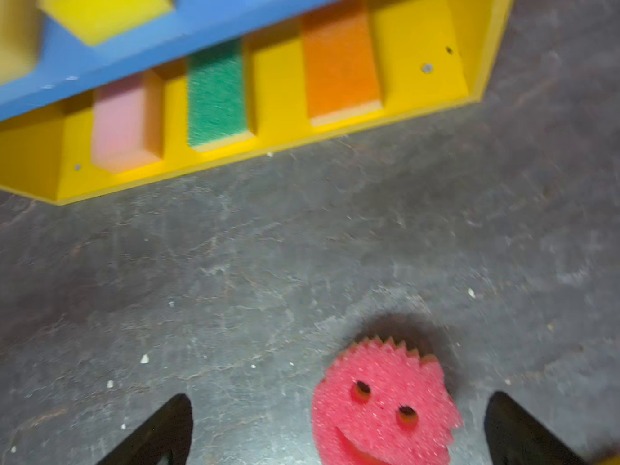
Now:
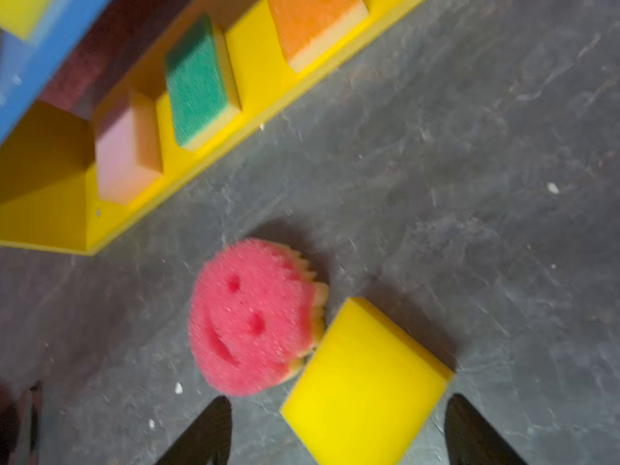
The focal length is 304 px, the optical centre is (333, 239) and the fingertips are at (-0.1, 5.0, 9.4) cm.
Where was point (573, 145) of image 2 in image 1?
[490, 269]
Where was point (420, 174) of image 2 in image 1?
[389, 249]
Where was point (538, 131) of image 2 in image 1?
[473, 251]
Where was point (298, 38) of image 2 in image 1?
[322, 106]
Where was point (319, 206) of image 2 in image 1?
[307, 244]
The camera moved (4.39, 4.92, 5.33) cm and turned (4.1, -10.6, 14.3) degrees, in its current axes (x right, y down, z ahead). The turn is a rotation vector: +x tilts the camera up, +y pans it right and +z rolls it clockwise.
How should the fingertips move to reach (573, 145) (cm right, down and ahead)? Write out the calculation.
Same point in image 1: (490, 269)
Lens distortion: small, but non-square pixels can throw off triangulation
Estimated depth ≈ 16.5 cm
Right of the camera ≈ 13.0 cm
Down from the camera ≈ -4.8 cm
From the fingertips = (right, down, depth) - fingertips = (13.0, -4.8, 16.5) - (-0.1, 5.0, 9.4) = (13.1, -9.8, 7.1) cm
Between the fingers? no
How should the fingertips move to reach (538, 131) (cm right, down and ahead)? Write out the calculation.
Same point in image 1: (473, 251)
Lens distortion: small, but non-square pixels can throw off triangulation
Estimated depth ≈ 17.4 cm
Right of the camera ≈ 11.8 cm
Down from the camera ≈ -5.8 cm
From the fingertips = (right, down, depth) - fingertips = (11.8, -5.8, 17.4) - (-0.1, 5.0, 9.4) = (11.9, -10.8, 8.0) cm
Between the fingers? no
